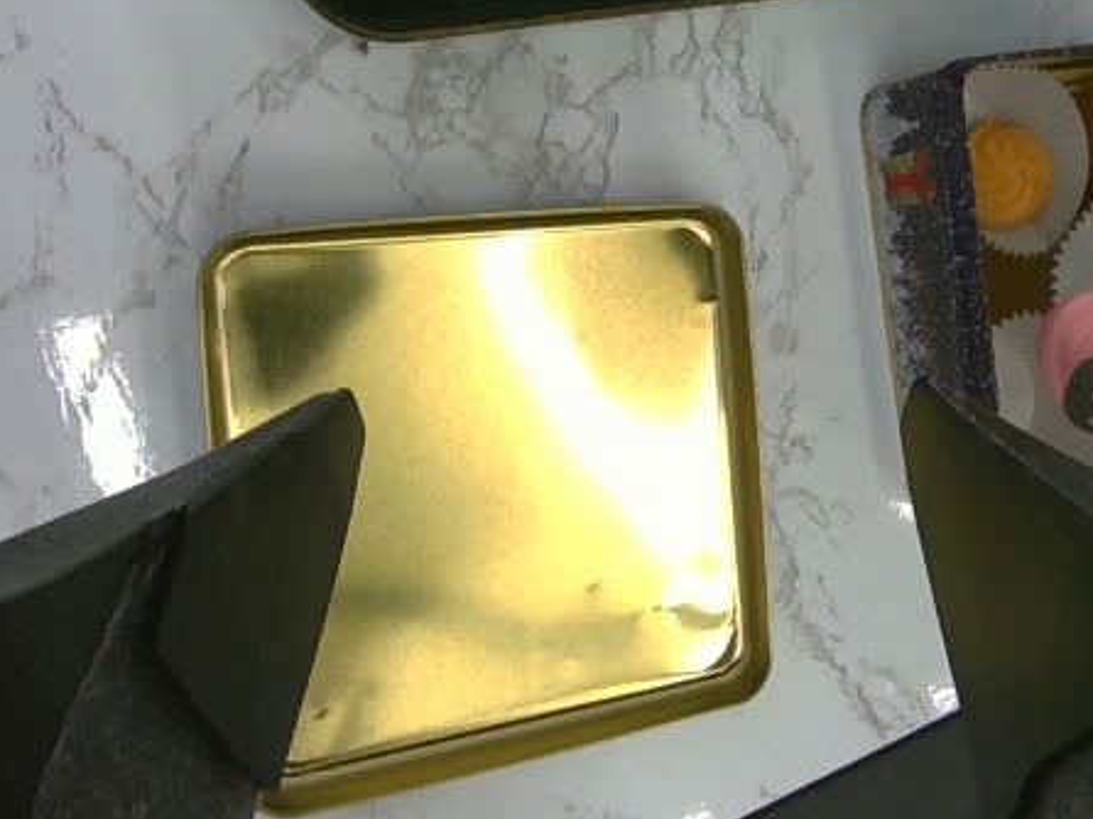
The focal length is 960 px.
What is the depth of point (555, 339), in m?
0.319
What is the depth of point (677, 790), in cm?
34.4
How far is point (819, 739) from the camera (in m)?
0.365
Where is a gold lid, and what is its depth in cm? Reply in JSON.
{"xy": [481, 462], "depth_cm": 31.2}
